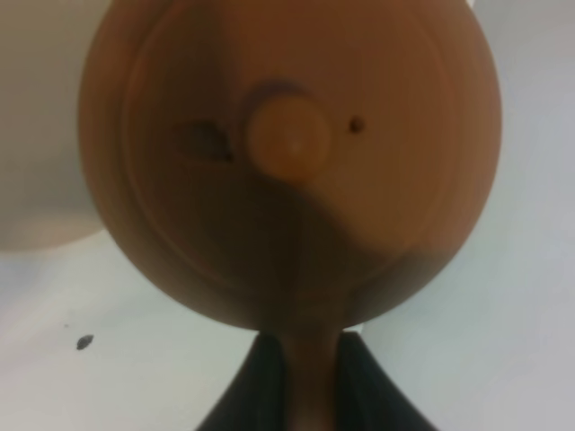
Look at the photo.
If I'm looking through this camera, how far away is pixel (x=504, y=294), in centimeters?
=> Depth: 42.6cm.
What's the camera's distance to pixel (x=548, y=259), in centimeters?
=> Roughly 40.1cm from the viewpoint.
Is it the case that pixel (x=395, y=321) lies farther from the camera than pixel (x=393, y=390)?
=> Yes.
